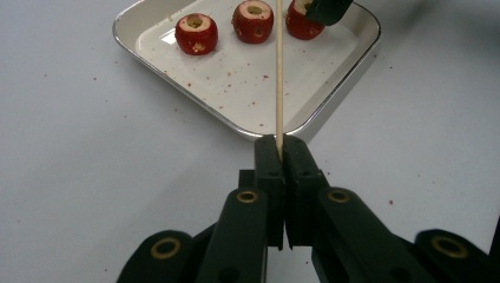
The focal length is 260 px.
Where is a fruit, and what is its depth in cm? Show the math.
Pixel: (197, 32)
Endpoints: (175, 34), (217, 34)
Size in pixels = 217 - 175 = 42 px
Physical size ≈ 2.8 cm
Distance from the camera = focal length × physical size / size in pixels = 260 × 2.8 / 42 = 17.3 cm
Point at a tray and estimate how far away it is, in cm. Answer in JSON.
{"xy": [224, 79], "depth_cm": 17.3}
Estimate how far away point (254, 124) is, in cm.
15.7
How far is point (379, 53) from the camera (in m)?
0.200
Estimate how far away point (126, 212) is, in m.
0.128
